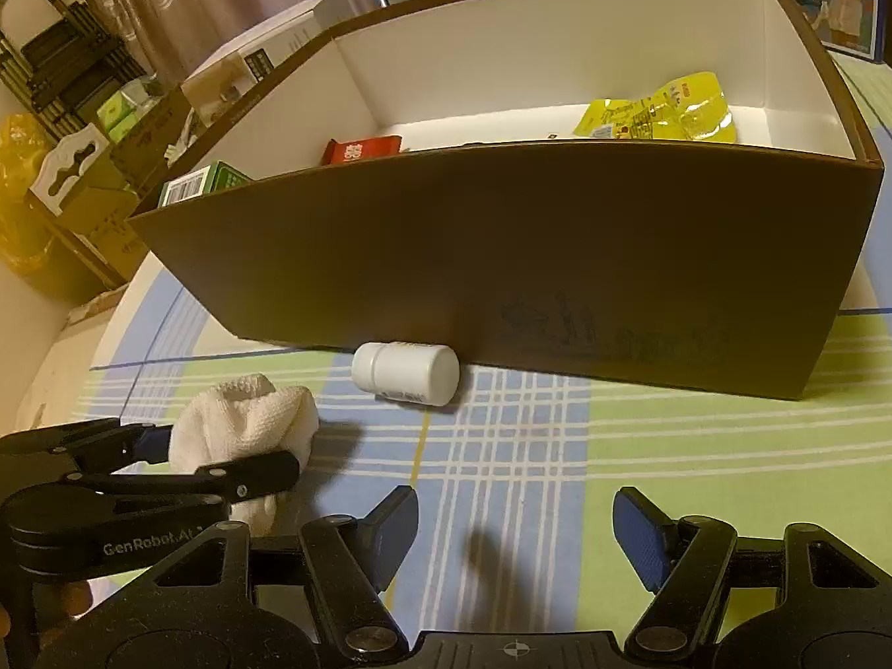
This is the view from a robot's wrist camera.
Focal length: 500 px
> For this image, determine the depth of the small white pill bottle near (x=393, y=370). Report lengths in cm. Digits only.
21.6
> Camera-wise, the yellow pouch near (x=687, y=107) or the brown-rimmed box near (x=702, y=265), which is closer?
brown-rimmed box
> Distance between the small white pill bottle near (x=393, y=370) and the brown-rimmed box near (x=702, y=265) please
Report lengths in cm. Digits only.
13.8
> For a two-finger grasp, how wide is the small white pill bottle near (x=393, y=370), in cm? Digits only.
2.6
